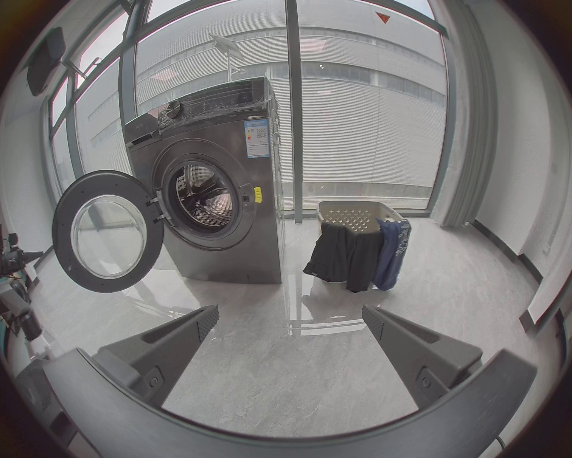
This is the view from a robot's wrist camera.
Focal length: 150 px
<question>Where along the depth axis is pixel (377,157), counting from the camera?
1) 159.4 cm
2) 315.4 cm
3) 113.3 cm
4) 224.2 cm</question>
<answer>3</answer>
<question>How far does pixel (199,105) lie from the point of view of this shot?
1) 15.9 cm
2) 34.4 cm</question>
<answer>2</answer>
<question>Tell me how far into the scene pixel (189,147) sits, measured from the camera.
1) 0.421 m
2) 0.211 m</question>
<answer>1</answer>
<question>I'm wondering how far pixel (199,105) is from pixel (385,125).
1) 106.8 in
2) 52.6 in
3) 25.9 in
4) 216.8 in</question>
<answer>2</answer>
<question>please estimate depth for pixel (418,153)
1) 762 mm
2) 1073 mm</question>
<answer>2</answer>
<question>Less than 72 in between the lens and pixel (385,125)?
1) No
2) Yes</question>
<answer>2</answer>
